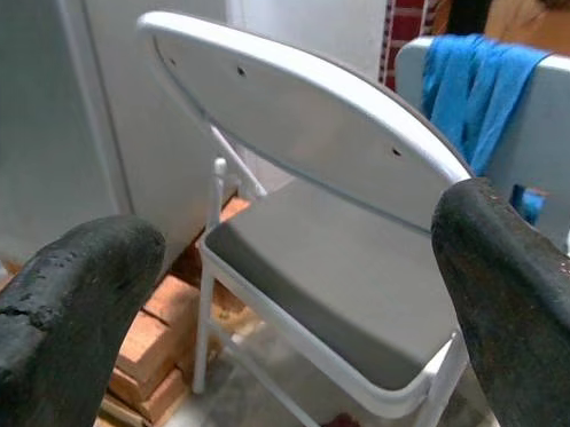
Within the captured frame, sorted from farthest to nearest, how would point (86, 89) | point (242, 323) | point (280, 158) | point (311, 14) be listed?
point (242, 323) > point (311, 14) > point (86, 89) > point (280, 158)

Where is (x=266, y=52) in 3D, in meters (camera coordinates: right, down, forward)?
(-0.013, -0.109, 0.312)

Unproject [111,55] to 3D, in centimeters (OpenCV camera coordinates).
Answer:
(-23.5, -21.4, 61.2)

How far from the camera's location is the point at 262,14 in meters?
0.856

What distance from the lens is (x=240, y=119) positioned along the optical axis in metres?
0.462

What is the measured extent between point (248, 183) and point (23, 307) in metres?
0.671

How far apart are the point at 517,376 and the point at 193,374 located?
0.898m

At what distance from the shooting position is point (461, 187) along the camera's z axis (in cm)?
9.6

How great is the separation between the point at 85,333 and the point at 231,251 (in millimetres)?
577

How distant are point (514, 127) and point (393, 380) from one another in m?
0.373

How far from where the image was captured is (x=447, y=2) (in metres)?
0.765

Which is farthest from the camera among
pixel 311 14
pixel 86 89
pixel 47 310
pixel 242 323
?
pixel 242 323

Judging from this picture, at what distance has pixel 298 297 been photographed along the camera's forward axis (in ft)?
1.886

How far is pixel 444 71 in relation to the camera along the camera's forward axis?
2.105 ft

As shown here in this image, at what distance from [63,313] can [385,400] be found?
1.584 feet

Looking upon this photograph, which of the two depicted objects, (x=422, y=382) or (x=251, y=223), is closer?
(x=422, y=382)

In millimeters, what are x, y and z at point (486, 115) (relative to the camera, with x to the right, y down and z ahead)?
(263, -129, 624)

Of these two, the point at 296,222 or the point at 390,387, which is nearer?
the point at 390,387

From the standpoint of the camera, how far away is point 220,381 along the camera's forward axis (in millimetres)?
914

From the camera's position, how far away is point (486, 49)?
0.608 meters

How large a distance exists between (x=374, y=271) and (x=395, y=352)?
11.3 centimetres

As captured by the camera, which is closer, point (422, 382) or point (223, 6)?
point (422, 382)

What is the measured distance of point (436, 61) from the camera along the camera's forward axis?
0.645 m
